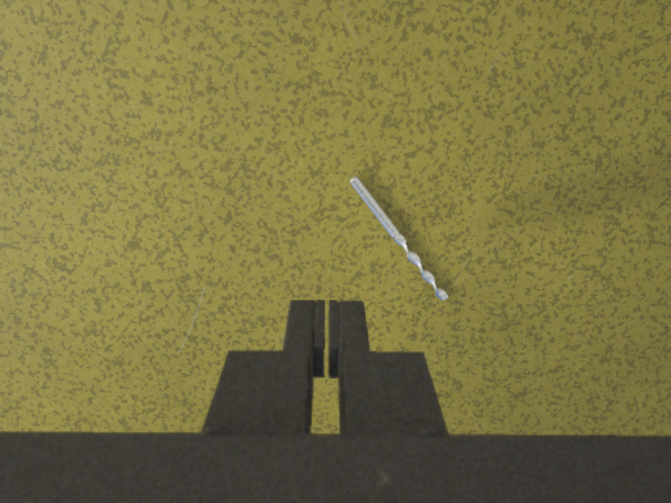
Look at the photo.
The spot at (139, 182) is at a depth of 16.4 centimeters.
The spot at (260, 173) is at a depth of 16.4 centimeters.
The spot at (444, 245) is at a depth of 17.4 centimeters.
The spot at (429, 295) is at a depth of 18.0 centimeters.
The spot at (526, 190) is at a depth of 16.8 centimeters.
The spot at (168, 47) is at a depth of 15.1 centimeters.
